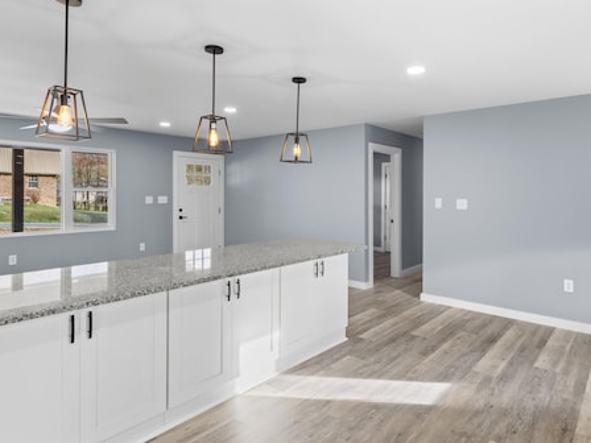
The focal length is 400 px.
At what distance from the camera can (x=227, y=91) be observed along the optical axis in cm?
401

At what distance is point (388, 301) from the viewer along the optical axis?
508cm

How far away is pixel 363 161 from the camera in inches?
219

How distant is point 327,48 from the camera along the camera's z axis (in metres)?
2.78

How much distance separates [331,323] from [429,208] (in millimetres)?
2249

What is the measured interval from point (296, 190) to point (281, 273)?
3.53 meters

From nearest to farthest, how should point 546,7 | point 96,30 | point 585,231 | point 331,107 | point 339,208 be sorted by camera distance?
point 546,7
point 96,30
point 585,231
point 331,107
point 339,208

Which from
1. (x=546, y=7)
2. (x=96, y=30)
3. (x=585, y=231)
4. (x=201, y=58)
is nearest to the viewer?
(x=546, y=7)

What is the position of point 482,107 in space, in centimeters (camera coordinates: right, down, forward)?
(214, -131, 445)

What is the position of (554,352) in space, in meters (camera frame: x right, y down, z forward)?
(2.26, 1.14, 3.43)

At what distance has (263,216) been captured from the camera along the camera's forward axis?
23.1ft

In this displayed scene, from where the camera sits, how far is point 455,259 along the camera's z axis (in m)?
4.78

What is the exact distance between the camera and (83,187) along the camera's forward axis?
20.6 feet

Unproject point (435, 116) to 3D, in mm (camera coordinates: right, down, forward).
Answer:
(1760, -1313, 4892)

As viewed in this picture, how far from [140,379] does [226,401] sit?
0.70 metres

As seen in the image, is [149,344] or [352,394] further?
[352,394]

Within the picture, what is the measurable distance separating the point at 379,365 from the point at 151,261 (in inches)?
75.6

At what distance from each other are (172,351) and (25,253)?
4.53 metres

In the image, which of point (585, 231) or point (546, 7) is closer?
point (546, 7)

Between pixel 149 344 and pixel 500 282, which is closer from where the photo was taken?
pixel 149 344

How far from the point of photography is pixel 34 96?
14.3 feet

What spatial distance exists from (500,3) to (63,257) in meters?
6.22

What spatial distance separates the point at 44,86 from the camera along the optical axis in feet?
12.9
